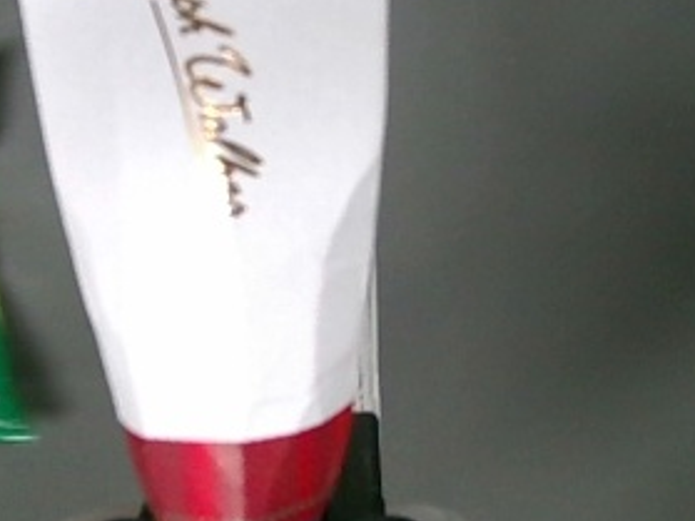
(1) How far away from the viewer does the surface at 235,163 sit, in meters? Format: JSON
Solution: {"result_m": 0.096}
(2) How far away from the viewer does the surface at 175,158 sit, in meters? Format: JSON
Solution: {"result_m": 0.095}
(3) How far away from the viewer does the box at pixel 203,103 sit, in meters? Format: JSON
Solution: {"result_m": 0.094}
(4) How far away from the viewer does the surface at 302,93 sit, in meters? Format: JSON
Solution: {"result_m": 0.095}
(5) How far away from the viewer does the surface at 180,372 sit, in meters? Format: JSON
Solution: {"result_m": 0.103}
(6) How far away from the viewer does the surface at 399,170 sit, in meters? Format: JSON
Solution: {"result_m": 0.500}
